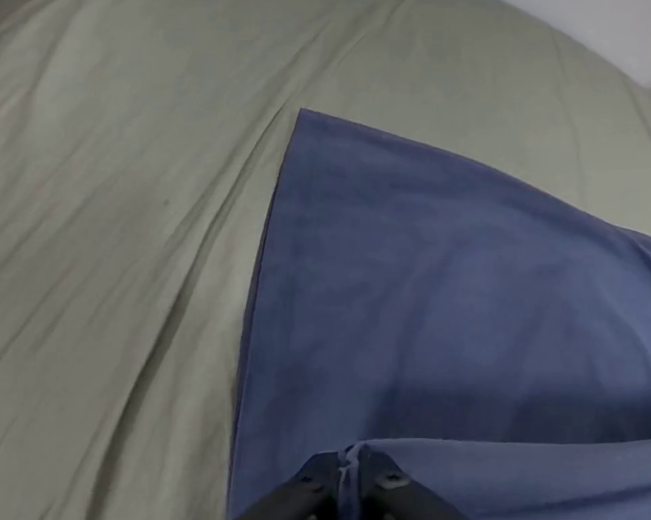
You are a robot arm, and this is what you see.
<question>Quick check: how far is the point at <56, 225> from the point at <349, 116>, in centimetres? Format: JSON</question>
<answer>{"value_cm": 22.1}</answer>
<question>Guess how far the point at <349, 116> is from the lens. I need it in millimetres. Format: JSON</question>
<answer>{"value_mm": 289}</answer>
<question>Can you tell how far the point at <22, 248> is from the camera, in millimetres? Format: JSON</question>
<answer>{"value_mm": 184}</answer>
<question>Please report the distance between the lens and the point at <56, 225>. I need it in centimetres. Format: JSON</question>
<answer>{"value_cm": 19.5}</answer>
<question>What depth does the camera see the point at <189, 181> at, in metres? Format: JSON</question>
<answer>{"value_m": 0.228}</answer>
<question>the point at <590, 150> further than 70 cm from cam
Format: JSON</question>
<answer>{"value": false}</answer>
